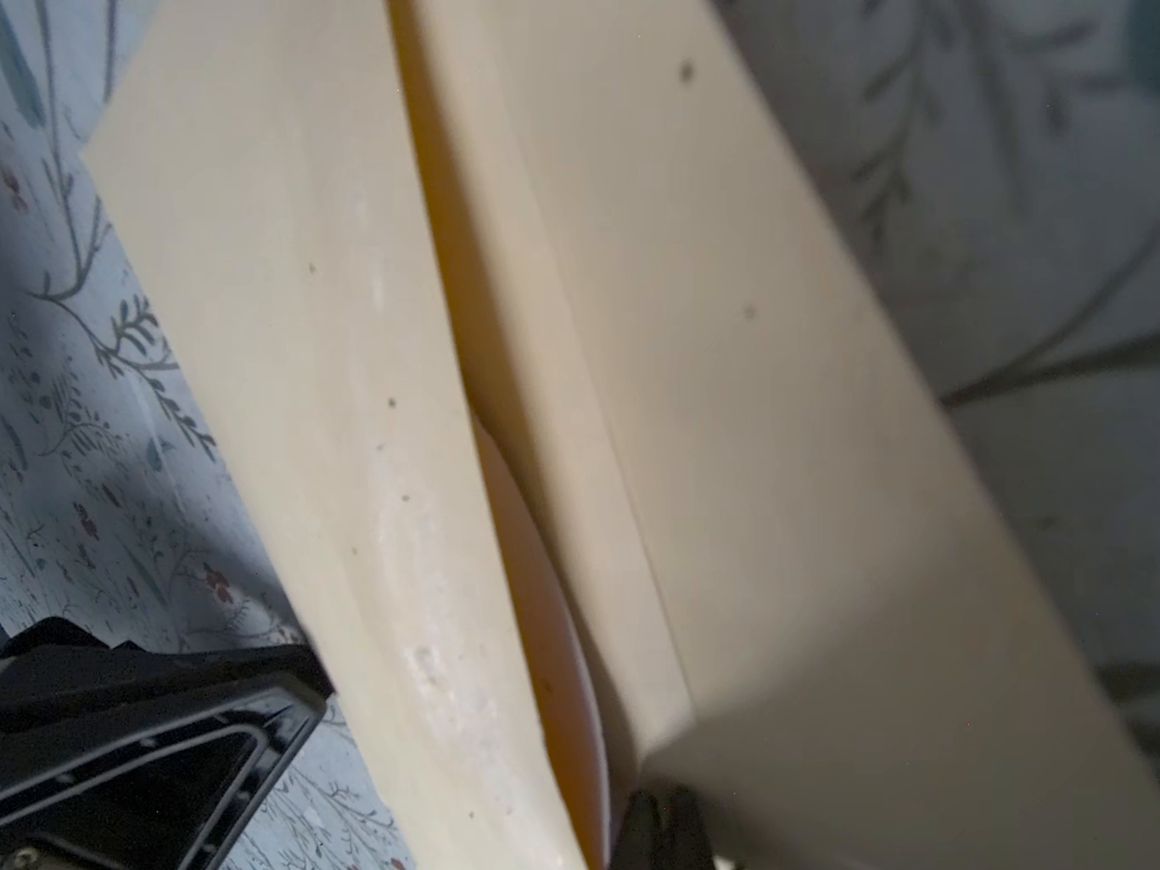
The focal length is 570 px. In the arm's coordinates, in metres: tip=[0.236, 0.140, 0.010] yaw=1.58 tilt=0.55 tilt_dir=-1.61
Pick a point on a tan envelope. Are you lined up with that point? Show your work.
Tan envelope: pixel (274, 352)
Going straight down, the gripper lands at: (658, 821)
Gap right in the picture ~ -0.077 m
Gap up in the picture ~ 0.064 m
Picture right, in the arm's axes = (cos(yaw), sin(yaw)) = (cos(1.58), sin(1.58)) = (-0.009, 1.000)
Picture up, in the arm's axes = (-sin(yaw), cos(yaw)) = (-1.000, -0.009)
Move = gap right * picture right + gap up * picture up = -0.077 * (-0.009, 1.000) + 0.064 * (-1.000, -0.009) = (-0.063, -0.078) m
New position = tip + move = (0.236, 0.140) + (-0.063, -0.078) = (0.173, 0.062) m
Distance to move = sqrt((-0.063)**2 + (-0.078)**2) = 0.100 m
Lined up (within 0.02 m)? 0.100 >= 0.02, so no
